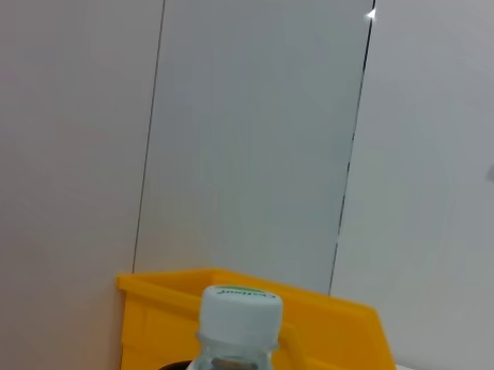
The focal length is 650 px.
Taking the yellow bin at pixel (x=333, y=354) as reference, does the bottle cap at pixel (x=237, y=314) lie to the right or left of it in the picture?
left

What depth direction, closer to the camera or farther from it, takes the yellow bin at pixel (x=333, y=354) to the bottle cap at pixel (x=237, y=314)?
closer

Considering the gripper fingers open to 6 centimetres, is the bottle cap at pixel (x=237, y=314) narrow enough to fit between them? Yes or no?
yes

